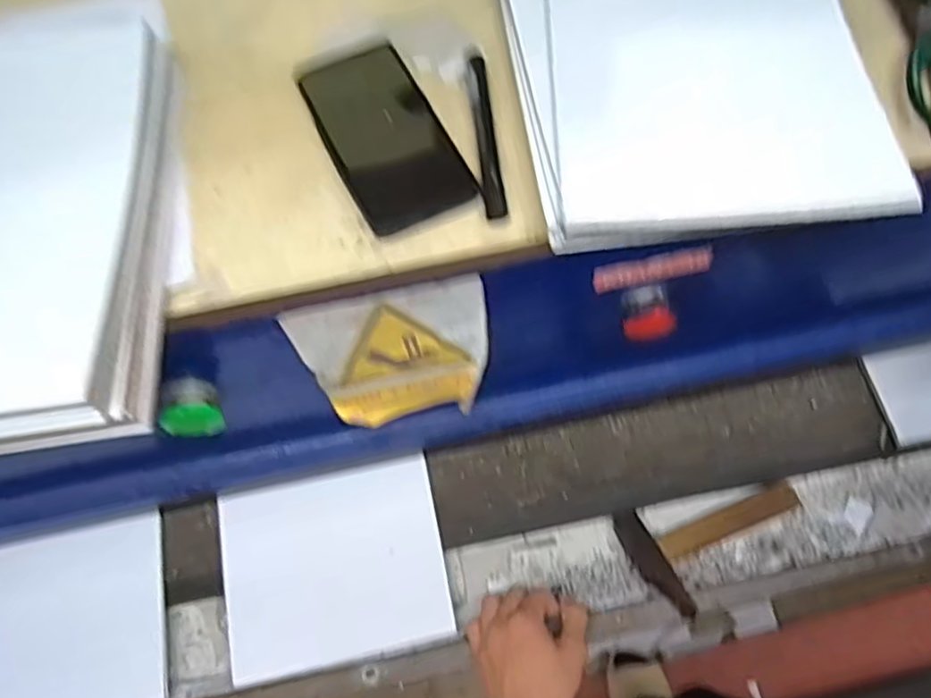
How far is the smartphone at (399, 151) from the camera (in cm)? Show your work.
Edges: (337, 56), (431, 220)
Physical size across the line of sight ≈ 12.9 cm
Size in the image = √((431 - 337)² + (220 - 56)²) = 189 px
Focal length ≈ 710 px
Depth = focal length · physical size / size in the image = 710 · 12.9 / 189 = 48.5 cm
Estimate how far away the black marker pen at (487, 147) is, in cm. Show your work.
Edges: (471, 54), (497, 221)
Physical size across the line of sight ≈ 11.5 cm
Size in the image = √((497 - 471)² + (221 - 54)²) = 169 px
Depth = focal length · physical size / size in the image = 710 · 11.5 / 169 = 48.3 cm
